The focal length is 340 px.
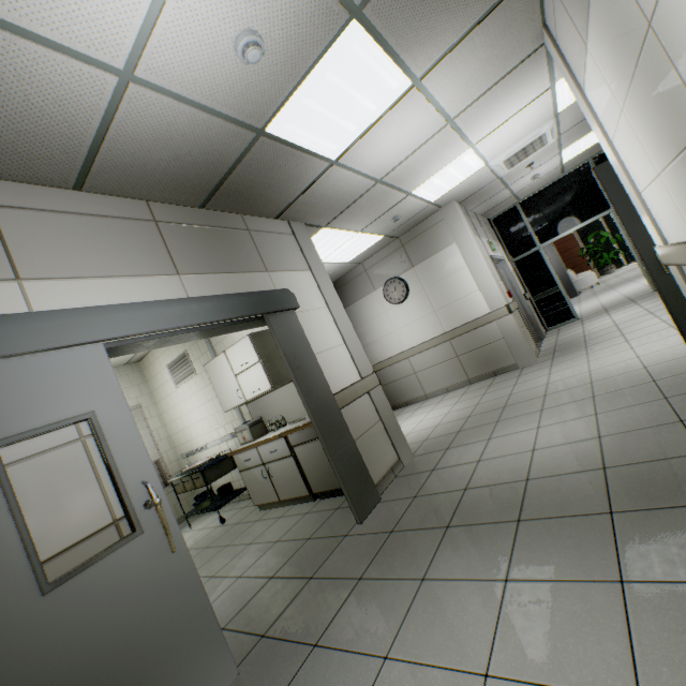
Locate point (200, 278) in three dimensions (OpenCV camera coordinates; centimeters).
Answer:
(-123, -56, 297)

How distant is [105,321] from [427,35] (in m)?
3.01

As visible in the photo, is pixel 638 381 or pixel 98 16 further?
pixel 638 381

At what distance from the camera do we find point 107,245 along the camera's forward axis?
2471mm

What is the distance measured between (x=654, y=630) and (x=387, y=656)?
43.5 inches

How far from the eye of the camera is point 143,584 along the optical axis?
1.81 metres

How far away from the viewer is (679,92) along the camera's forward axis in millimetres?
1513

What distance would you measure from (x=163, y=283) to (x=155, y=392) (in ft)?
17.2

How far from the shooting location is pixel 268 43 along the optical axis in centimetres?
205

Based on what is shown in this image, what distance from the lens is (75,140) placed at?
2.10 m

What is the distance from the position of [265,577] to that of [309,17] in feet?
13.4

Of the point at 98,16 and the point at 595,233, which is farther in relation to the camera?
the point at 595,233

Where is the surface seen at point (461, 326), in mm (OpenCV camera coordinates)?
(2288, -321, 6625)

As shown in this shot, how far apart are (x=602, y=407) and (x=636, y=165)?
2033mm

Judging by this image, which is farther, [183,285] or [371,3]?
[183,285]

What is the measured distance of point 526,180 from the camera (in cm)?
721

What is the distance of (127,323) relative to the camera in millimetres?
2232

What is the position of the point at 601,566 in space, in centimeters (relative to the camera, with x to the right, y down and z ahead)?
(120, 104, 160)

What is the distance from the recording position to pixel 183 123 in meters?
2.31

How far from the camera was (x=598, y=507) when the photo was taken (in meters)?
1.97

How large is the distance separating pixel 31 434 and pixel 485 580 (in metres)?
2.46

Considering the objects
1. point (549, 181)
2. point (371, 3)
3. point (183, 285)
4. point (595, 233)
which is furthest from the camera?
point (595, 233)

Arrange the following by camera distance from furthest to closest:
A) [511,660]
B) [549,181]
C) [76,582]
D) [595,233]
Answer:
[595,233] > [549,181] > [76,582] > [511,660]
